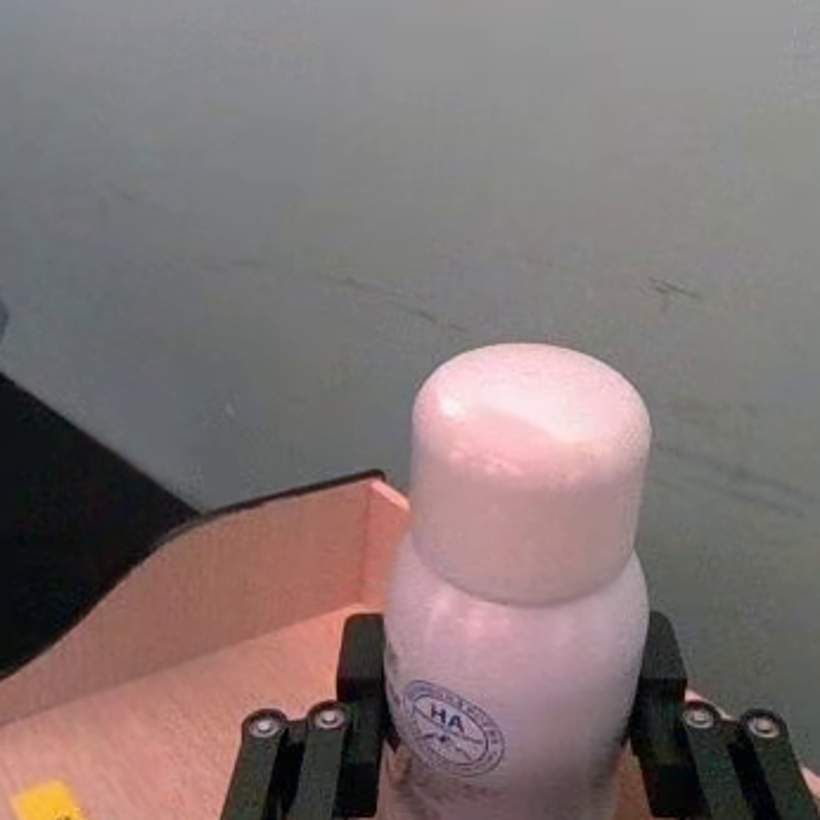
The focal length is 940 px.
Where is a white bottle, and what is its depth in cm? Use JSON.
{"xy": [520, 591], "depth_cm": 12.4}
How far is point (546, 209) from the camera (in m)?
0.376
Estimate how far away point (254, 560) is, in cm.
33.3
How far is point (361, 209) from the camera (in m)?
0.450
